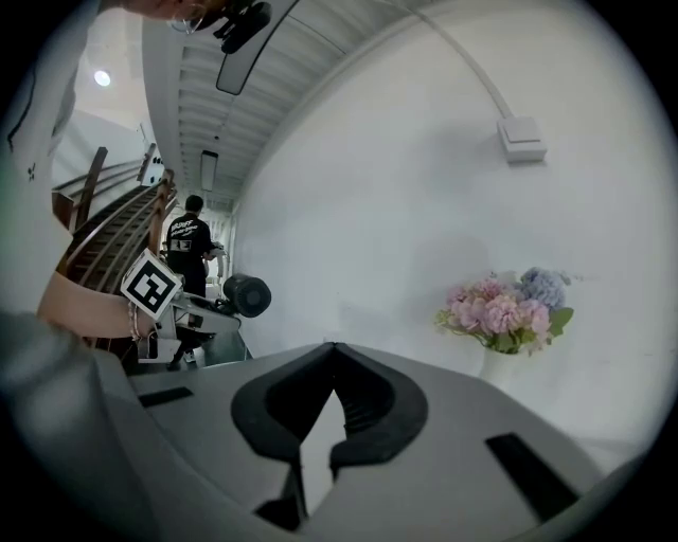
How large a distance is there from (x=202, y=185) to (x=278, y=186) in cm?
282.5

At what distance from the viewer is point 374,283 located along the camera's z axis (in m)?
0.443

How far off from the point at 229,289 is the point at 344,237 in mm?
396

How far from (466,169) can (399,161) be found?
7.57 inches

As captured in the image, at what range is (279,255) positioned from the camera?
1003 millimetres

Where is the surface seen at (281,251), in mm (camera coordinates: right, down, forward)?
(-345, -100, 983)

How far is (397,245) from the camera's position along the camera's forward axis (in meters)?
0.398

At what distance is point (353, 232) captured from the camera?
0.521 meters

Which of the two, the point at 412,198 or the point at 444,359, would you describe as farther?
the point at 412,198

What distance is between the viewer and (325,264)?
2.048 feet

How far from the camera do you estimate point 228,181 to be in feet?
9.863

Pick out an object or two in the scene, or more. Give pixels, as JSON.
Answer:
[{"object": "person", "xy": [191, 254]}]

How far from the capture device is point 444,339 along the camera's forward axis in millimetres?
288

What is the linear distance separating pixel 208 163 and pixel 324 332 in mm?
2912

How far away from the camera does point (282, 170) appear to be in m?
1.145

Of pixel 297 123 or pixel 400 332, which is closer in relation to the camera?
pixel 400 332

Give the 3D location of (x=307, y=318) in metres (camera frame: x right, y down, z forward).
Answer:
(-0.125, 0.233, 0.698)

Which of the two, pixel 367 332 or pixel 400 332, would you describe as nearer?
pixel 400 332
